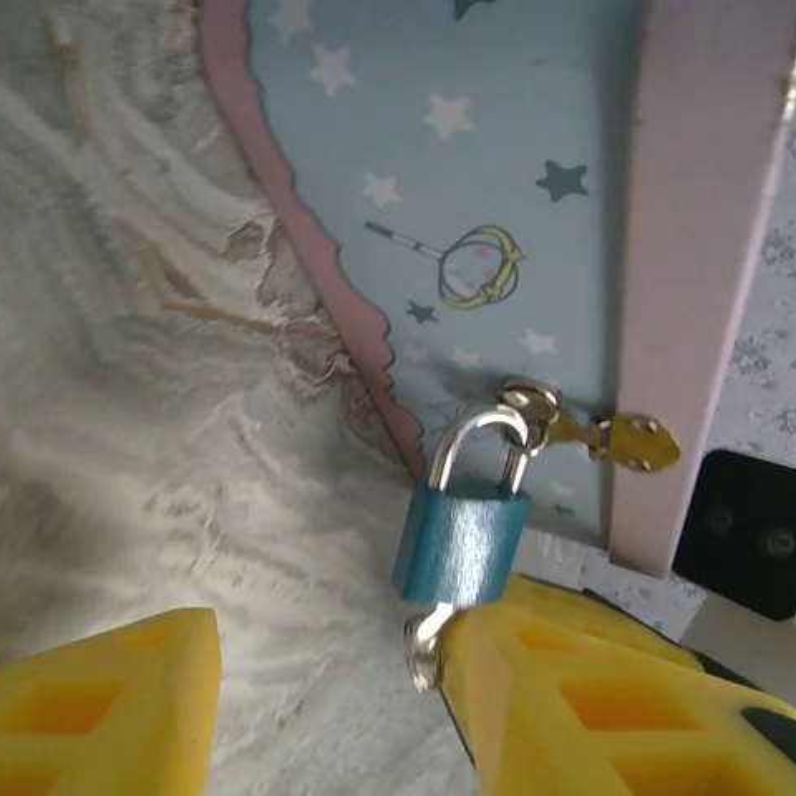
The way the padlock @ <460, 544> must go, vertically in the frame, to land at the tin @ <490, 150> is up.
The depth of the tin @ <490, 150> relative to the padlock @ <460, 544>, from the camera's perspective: closer.
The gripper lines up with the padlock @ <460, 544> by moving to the right.
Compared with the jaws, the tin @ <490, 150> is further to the right in the image.
